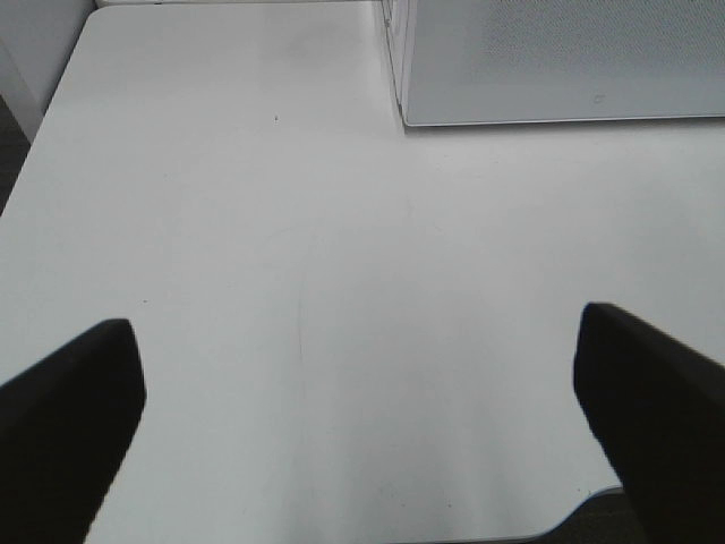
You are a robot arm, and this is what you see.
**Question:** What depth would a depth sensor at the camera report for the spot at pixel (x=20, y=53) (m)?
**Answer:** 0.530 m.

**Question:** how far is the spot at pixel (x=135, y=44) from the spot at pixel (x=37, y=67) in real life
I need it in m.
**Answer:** 0.112 m.

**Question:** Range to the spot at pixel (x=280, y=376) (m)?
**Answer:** 0.384 m.

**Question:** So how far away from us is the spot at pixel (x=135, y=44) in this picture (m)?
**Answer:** 0.636 m.

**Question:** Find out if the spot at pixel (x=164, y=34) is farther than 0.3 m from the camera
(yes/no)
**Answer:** Yes.

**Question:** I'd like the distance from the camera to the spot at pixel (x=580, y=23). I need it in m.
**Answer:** 0.457 m.

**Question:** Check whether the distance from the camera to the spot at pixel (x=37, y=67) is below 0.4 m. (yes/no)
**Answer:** No.

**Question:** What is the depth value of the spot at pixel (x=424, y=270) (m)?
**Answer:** 0.443 m.

